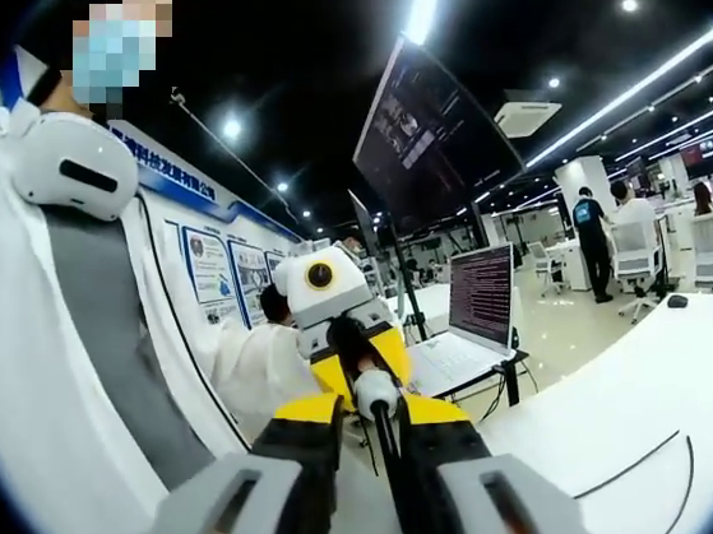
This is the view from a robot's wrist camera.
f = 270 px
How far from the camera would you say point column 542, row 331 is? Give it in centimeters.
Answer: 241.1 cm
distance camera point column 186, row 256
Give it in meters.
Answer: 1.725 m
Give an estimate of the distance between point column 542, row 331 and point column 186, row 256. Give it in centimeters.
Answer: 349.3 cm
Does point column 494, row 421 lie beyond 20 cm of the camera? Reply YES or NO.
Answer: YES
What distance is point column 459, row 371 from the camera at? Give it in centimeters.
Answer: 52.8 cm
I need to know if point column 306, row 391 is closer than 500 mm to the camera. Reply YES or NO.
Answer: YES
